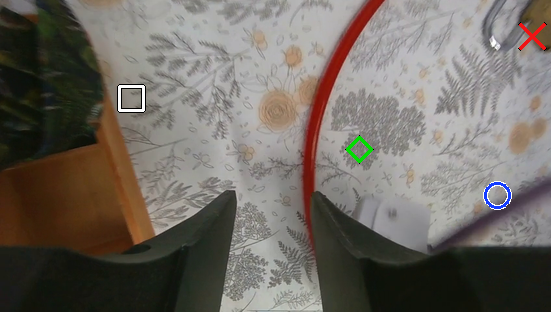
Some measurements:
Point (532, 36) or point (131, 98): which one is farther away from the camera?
point (532, 36)
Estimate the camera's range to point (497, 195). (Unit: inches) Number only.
15.7
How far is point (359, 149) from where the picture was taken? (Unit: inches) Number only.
12.4
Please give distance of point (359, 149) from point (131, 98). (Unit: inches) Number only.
9.2
